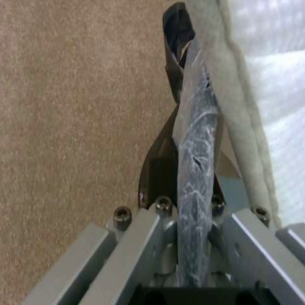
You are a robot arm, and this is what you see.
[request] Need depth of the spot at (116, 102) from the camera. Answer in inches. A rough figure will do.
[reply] 17in
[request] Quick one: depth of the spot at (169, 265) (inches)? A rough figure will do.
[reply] 4in
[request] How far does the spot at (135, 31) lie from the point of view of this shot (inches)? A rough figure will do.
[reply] 19in
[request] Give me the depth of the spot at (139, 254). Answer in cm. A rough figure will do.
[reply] 7cm
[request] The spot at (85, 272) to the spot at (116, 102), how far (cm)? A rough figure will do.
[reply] 38cm
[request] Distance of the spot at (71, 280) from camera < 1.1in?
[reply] no
